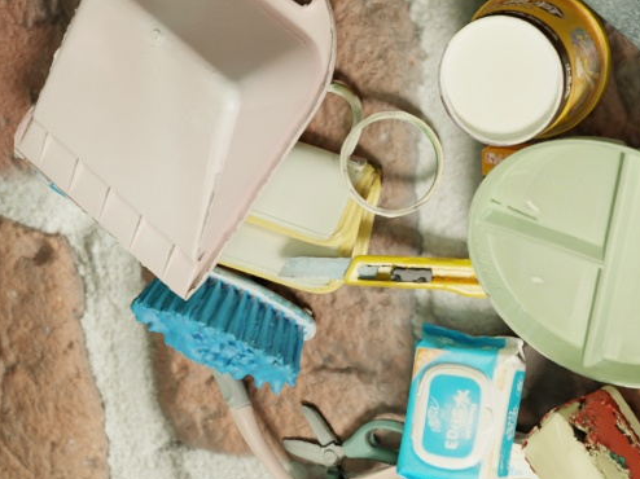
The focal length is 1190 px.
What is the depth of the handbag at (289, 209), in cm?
101.1
